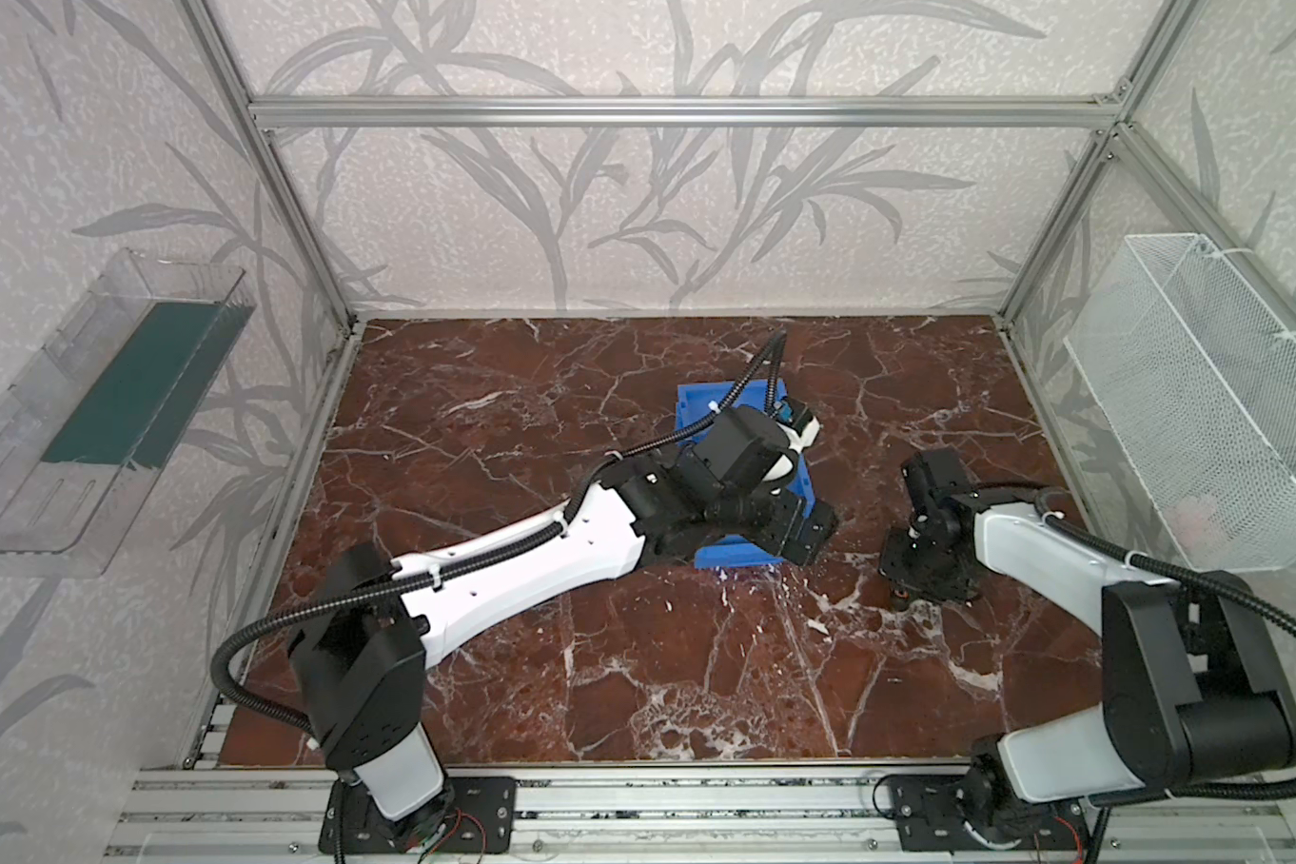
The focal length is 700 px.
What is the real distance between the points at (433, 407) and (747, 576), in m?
0.551
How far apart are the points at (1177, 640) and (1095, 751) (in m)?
0.133
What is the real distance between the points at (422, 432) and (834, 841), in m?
0.766
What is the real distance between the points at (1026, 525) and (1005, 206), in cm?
68.9
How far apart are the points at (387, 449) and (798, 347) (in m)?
0.688
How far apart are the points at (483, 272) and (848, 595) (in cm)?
77.5
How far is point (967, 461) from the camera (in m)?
1.045
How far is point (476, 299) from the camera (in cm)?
125.4
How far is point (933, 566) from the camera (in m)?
0.772
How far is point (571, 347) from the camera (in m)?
1.196
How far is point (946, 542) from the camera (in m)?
0.691
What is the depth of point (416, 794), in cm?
62.2
